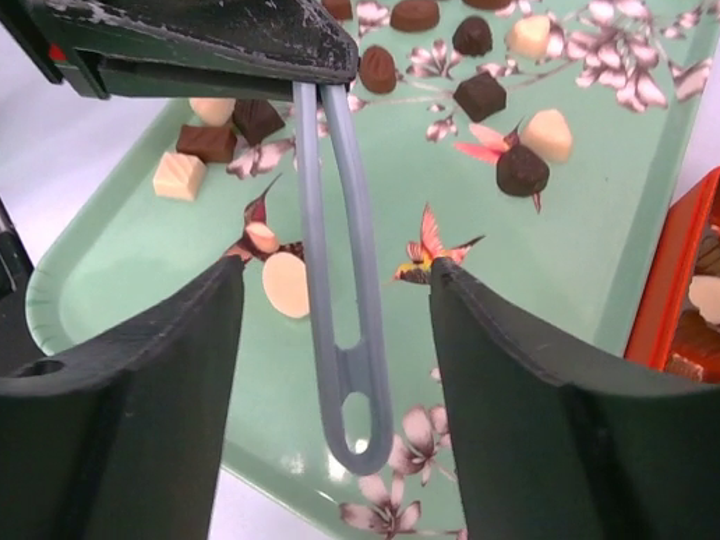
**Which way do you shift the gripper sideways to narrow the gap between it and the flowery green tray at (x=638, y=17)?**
right

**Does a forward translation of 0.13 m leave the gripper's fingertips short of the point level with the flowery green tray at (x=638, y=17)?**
yes

